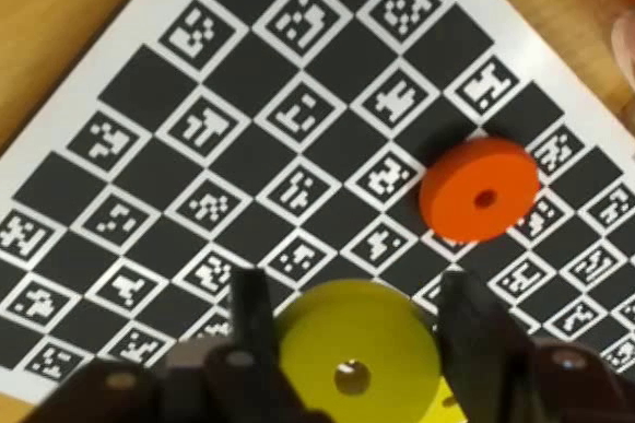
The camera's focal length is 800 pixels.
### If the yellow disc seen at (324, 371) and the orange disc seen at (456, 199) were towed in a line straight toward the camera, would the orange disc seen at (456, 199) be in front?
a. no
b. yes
a

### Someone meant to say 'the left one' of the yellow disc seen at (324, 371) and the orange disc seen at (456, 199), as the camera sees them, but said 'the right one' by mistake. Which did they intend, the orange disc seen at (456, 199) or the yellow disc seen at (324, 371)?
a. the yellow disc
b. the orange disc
a

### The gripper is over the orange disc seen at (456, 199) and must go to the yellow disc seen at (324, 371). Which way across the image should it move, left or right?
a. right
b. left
b

